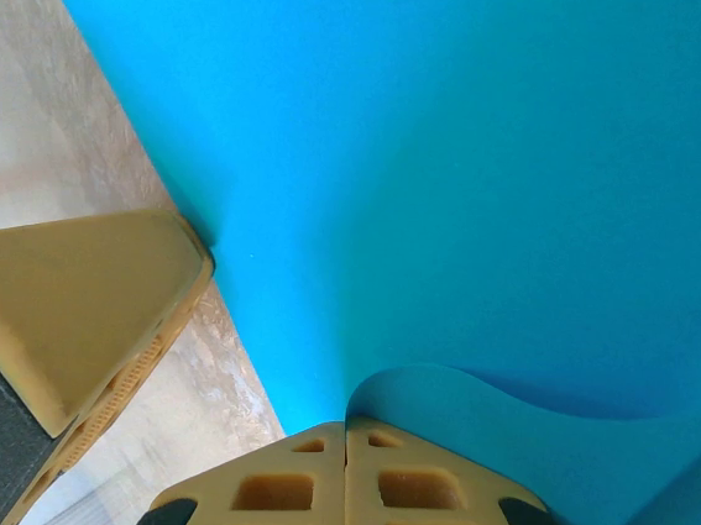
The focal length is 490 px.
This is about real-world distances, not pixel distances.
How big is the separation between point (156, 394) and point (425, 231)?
16.0 cm

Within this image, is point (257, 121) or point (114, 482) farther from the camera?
point (114, 482)

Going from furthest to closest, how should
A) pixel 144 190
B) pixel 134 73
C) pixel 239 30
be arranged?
pixel 144 190
pixel 134 73
pixel 239 30

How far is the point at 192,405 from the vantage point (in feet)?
0.52

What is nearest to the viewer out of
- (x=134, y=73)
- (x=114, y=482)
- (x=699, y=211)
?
(x=699, y=211)

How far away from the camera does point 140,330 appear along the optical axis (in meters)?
0.08

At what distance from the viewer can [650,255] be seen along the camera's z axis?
44 millimetres

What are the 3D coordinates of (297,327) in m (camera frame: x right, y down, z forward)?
(-0.010, 0.012, 0.091)

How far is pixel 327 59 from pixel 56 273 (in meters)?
0.06

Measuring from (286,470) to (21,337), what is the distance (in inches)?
1.75

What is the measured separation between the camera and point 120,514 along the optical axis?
0.49 m

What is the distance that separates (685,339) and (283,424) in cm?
8.8

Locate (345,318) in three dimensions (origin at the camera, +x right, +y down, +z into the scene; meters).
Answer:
(-0.001, 0.009, 0.080)

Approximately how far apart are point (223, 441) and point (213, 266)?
76 mm

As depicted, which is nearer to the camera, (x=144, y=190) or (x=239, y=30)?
(x=239, y=30)

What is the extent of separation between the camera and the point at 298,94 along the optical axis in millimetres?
66

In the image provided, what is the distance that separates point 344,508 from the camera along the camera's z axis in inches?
2.43

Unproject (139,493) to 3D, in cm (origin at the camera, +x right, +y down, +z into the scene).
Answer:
(-14.7, 16.0, 33.3)

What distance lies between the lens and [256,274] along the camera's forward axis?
9.3 centimetres

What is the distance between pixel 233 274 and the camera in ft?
0.33

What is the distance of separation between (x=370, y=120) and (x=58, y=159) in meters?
0.13

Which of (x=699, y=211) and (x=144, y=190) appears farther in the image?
(x=144, y=190)

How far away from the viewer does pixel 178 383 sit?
15.9 cm
